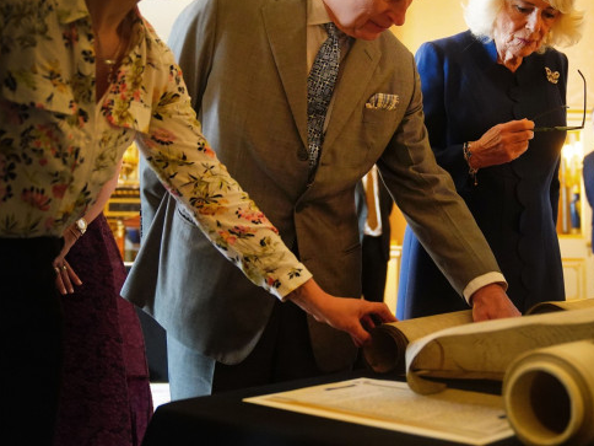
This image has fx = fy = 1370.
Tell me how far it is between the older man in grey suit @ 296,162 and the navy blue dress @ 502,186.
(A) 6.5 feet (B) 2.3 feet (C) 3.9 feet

(B)

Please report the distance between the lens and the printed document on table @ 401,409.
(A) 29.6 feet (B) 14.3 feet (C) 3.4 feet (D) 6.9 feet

(D)

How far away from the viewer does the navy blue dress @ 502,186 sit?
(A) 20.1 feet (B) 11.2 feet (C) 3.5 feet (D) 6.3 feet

(B)

